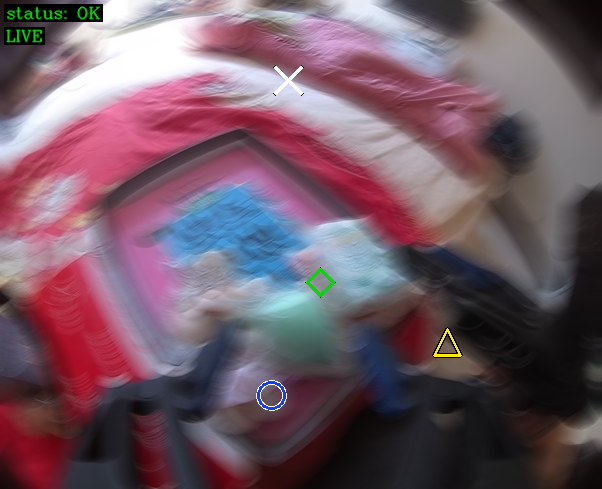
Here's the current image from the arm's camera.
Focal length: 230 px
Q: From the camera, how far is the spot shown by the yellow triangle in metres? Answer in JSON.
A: {"value_m": 0.818}
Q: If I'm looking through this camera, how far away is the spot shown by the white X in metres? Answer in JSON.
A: {"value_m": 0.492}
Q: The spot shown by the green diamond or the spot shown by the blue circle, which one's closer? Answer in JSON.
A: {"value": "spot shown by the blue circle"}
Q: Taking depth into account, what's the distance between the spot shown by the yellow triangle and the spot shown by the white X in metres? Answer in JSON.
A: {"value_m": 1.142}
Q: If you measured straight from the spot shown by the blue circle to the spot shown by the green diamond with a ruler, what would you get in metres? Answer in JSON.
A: {"value_m": 0.092}
